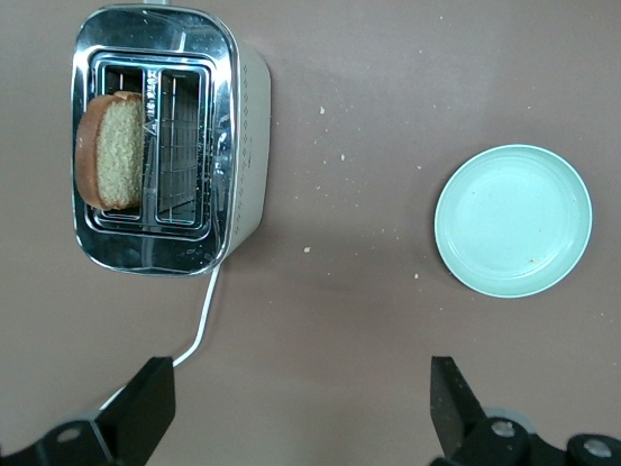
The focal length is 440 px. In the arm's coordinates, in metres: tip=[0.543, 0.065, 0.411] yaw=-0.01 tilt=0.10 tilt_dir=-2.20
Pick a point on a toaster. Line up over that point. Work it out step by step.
Toaster: at (201, 81)
Spot straight below the gripper: (341, 196)
Offset right in the picture ≈ -0.114 m
Offset up in the picture ≈ 0.132 m
Picture right, in the arm's axes = (cos(yaw), sin(yaw)) = (cos(-0.01), sin(-0.01)) = (1.000, -0.010)
Picture up, in the arm's axes = (-sin(yaw), cos(yaw)) = (0.010, 1.000)
Move = offset right × picture right + offset up × picture up = -0.114 × (1.000, -0.010) + 0.132 × (0.010, 1.000) = (-0.113, 0.133) m
Target = tip + move = (0.543, 0.065) + (-0.113, 0.133) = (0.430, 0.198) m
Distance to move = √((-0.113)² + 0.133²) = 0.175 m
Lined up before the move (within 0.02 m)? 0.175 ≥ 0.02, so no
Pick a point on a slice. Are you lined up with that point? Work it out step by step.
Slice: at (109, 135)
Spot straight below the gripper: (341, 196)
Offset right in the picture ≈ -0.187 m
Offset up in the picture ≈ 0.087 m
Picture right, in the arm's axes = (cos(yaw), sin(yaw)) = (cos(-0.01), sin(-0.01)) = (1.000, -0.010)
Picture up, in the arm's axes = (-sin(yaw), cos(yaw)) = (0.010, 1.000)
Move = offset right × picture right + offset up × picture up = -0.187 × (1.000, -0.010) + 0.087 × (0.010, 1.000) = (-0.186, 0.089) m
Target = tip + move = (0.543, 0.065) + (-0.186, 0.089) = (0.357, 0.154) m
Distance to move = √((-0.186)² + 0.089²) = 0.206 m
Lined up (within 0.02 m)? 0.206 ≥ 0.02, so no
